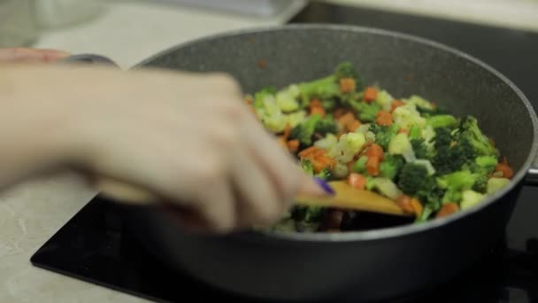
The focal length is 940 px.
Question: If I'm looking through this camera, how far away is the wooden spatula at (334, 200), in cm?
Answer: About 55.2 cm

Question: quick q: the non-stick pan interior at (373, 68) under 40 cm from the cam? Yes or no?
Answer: No

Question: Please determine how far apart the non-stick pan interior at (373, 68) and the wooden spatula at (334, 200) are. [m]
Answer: About 0.234 m

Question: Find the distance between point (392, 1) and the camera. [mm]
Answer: About 948 mm

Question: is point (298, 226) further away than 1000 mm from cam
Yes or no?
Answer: No

